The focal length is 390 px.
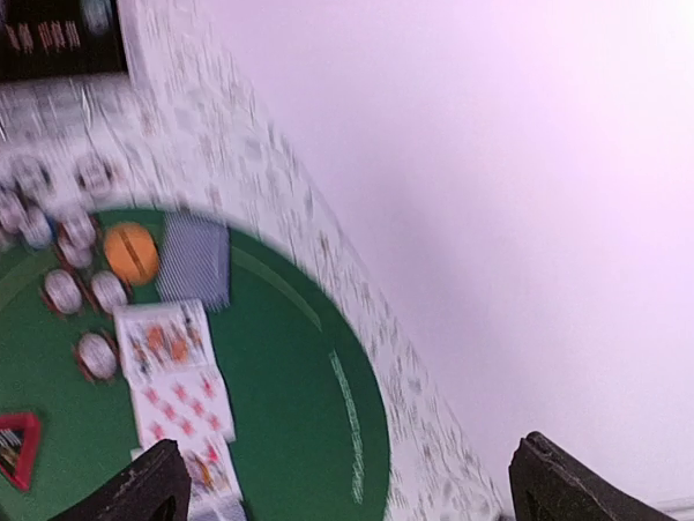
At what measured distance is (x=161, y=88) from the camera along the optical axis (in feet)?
1.311

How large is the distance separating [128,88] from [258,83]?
18.1 centimetres

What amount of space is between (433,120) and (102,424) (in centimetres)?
40.9

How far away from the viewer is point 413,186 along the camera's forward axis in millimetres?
417

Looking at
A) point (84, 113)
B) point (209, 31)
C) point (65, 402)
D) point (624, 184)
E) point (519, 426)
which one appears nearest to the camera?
point (65, 402)

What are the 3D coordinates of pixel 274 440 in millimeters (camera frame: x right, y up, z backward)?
(-69, -171, -343)

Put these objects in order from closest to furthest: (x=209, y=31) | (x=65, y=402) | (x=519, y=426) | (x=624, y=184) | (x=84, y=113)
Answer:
1. (x=65, y=402)
2. (x=624, y=184)
3. (x=84, y=113)
4. (x=519, y=426)
5. (x=209, y=31)

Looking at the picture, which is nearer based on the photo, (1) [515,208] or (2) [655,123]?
(2) [655,123]

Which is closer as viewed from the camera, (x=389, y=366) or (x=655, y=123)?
(x=655, y=123)

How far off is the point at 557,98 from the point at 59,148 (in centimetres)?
46.4

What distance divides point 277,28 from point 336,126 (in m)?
0.156

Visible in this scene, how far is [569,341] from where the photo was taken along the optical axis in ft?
1.199

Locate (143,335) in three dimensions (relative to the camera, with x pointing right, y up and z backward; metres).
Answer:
(-0.174, -0.064, -0.304)

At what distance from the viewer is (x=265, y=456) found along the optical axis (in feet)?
1.084

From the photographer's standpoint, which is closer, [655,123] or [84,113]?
[655,123]

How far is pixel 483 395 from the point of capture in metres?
0.466

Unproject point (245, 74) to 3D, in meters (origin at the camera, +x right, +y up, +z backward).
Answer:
(-0.140, 0.258, -0.493)

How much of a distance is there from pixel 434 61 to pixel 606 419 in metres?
0.436

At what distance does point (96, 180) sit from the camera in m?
0.320

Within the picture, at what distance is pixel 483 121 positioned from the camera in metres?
0.342

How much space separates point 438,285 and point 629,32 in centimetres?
33.4

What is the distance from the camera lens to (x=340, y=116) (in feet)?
1.435

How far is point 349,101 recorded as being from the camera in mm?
423
